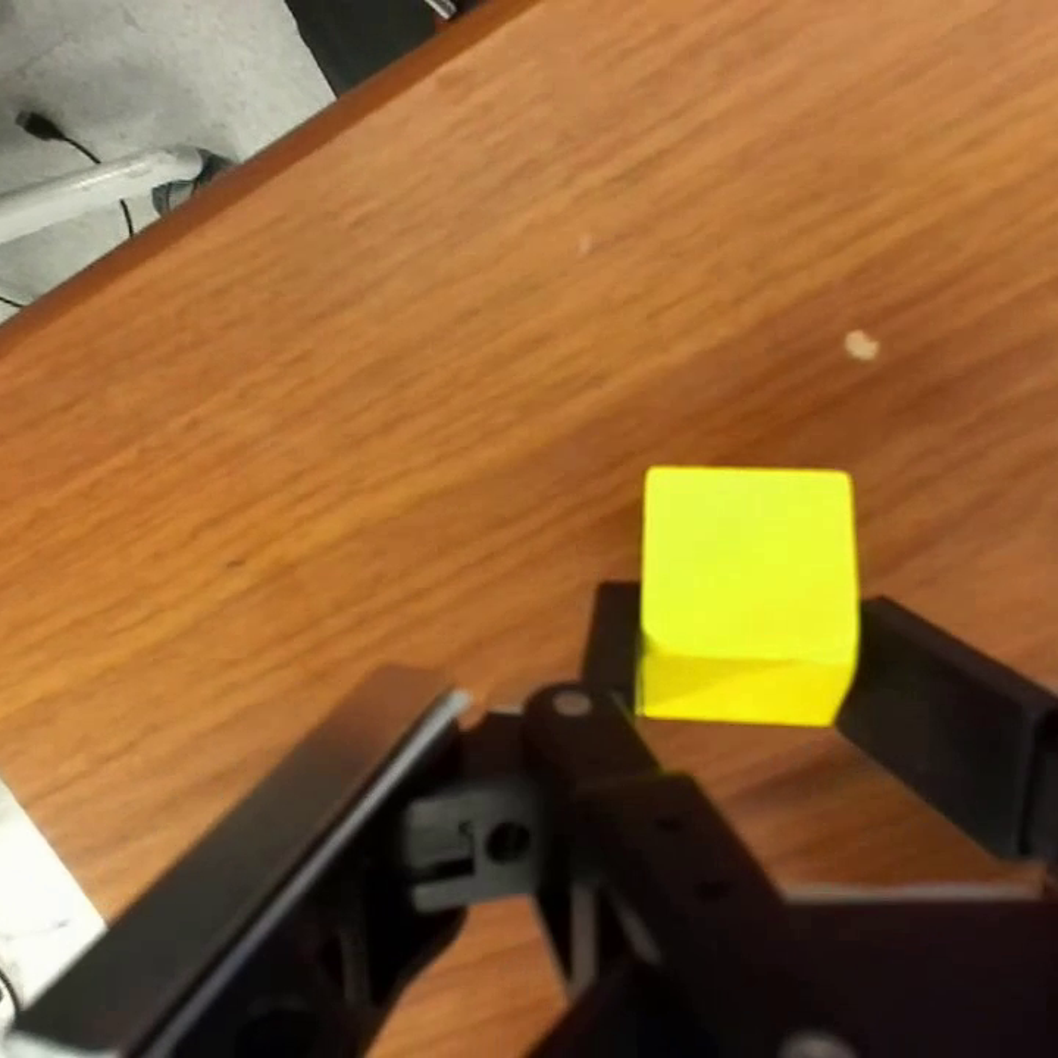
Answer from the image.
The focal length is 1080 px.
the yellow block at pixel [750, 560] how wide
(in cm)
2.9 cm

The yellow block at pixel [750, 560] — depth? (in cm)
14.9 cm

